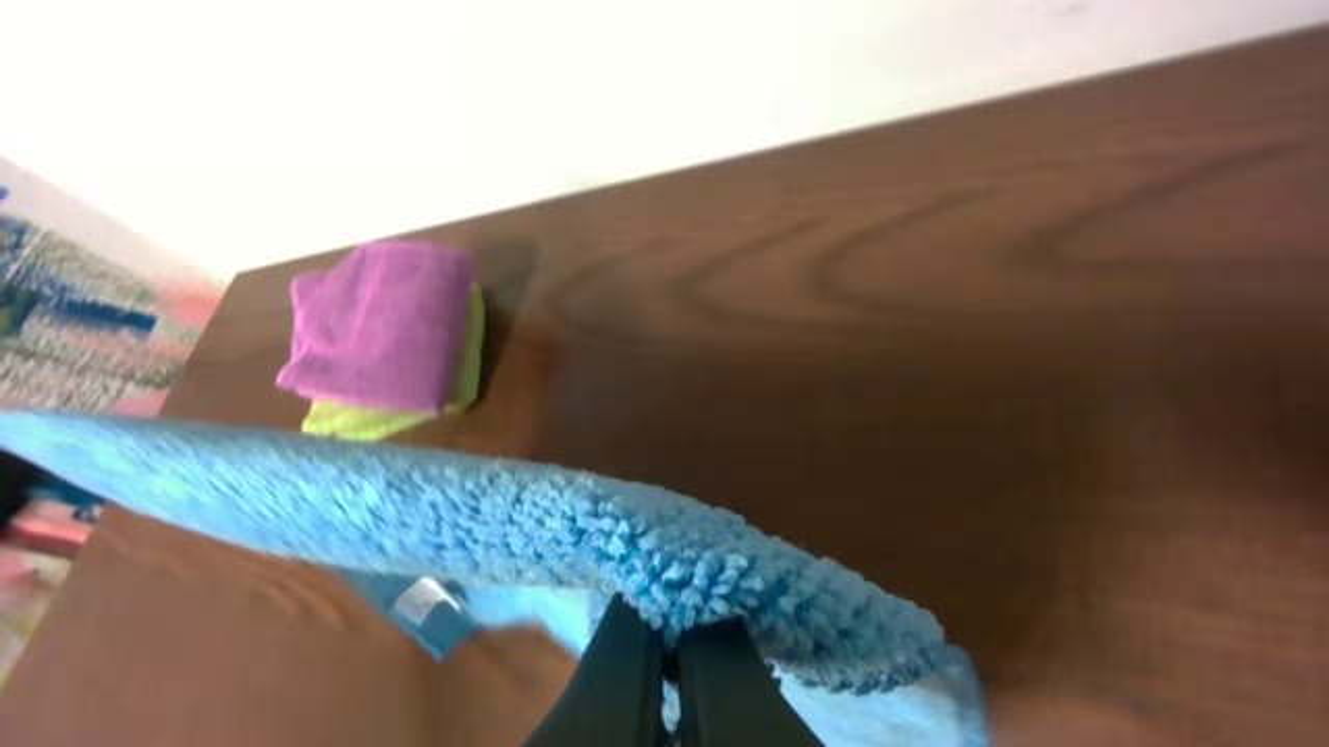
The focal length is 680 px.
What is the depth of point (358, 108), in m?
0.56
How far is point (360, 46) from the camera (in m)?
0.50
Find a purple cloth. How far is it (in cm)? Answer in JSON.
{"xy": [381, 308], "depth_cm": 48.4}
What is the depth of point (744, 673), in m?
0.06
